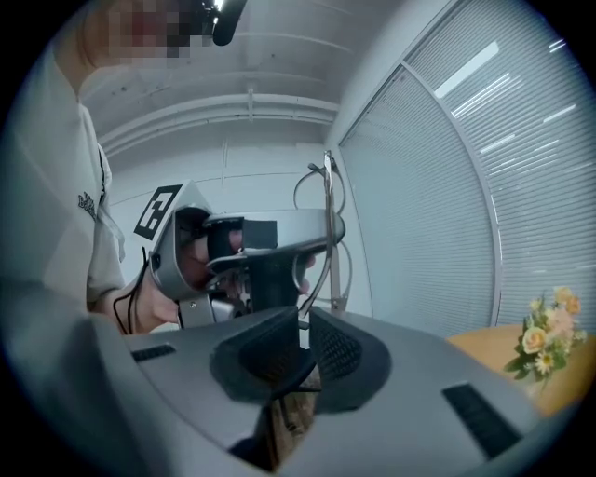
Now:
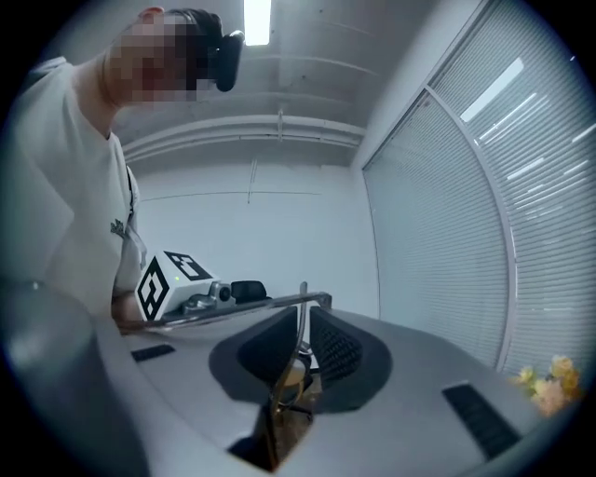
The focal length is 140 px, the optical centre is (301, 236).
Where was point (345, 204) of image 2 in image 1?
[323, 181]
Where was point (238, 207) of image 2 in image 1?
[213, 194]
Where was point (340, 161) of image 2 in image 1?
[314, 138]
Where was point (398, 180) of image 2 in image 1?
[375, 153]
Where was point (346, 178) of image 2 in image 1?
[322, 155]
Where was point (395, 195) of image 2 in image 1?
[373, 168]
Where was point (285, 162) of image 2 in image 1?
[258, 143]
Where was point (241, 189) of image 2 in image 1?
[214, 175]
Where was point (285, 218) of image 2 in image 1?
[264, 200]
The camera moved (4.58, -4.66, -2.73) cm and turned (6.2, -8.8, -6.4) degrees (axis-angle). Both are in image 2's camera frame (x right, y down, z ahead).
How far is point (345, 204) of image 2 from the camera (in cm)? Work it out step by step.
In image 1: (323, 181)
Lens distortion: small
With the camera's turn undone = (323, 181) rotated by (-6.2, 8.8, 6.4) degrees = (350, 200)
Shift in x = 350 − 345 = 5 px, too small to triangulate
Estimated depth ≈ 167.9 cm
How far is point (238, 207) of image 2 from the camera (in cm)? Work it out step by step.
In image 1: (213, 194)
Lens distortion: too large to triangulate
Estimated depth ≈ 154.5 cm
